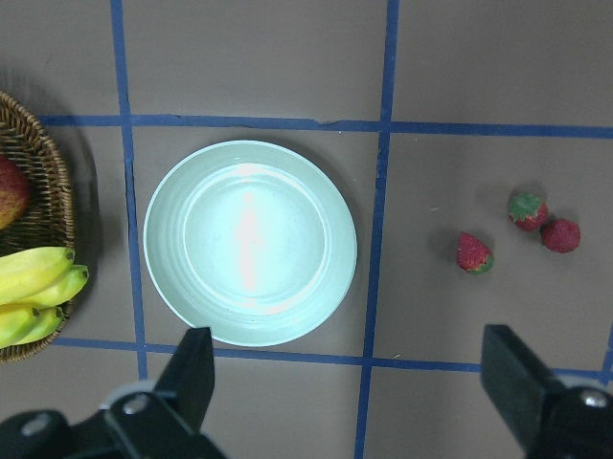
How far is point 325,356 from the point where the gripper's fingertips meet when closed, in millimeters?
320

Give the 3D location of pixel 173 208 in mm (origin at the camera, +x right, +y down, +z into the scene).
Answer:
(-130, -18, 416)

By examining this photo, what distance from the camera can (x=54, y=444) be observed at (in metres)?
0.09

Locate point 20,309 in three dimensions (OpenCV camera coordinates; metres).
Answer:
(-0.254, 0.070, 0.386)

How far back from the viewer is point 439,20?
1.232 ft

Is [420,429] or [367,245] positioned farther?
[420,429]

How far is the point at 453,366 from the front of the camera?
1.508 ft

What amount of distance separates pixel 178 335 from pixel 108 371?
0.308ft

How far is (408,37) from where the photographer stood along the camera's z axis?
381 mm

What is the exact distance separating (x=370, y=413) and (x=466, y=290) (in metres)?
0.17

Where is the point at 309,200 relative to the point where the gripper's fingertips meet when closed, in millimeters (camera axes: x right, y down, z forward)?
(-15, -64, 253)

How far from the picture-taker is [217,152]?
1.297 feet

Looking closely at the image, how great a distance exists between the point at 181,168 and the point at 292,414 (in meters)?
0.29

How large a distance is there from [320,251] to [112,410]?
33.2 centimetres

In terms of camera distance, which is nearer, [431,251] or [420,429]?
[431,251]

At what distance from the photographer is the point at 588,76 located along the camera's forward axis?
14.96 inches

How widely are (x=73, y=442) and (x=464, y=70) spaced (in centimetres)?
38.6

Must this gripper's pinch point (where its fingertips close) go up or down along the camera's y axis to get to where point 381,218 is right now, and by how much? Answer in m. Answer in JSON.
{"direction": "up", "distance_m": 0.048}

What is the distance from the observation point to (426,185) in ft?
1.35

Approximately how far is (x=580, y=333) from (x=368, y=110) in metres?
0.30

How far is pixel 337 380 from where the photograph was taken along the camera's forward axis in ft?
1.55

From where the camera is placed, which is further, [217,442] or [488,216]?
[217,442]

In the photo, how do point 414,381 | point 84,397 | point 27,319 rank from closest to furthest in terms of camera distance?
point 27,319 → point 414,381 → point 84,397

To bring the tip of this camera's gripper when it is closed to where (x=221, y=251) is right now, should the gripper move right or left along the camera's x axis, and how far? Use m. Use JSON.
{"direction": "left", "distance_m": 0.101}

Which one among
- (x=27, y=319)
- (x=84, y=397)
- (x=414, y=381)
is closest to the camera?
(x=27, y=319)

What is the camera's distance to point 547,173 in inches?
15.91

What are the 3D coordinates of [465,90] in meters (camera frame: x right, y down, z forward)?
(0.132, -0.120, 0.389)
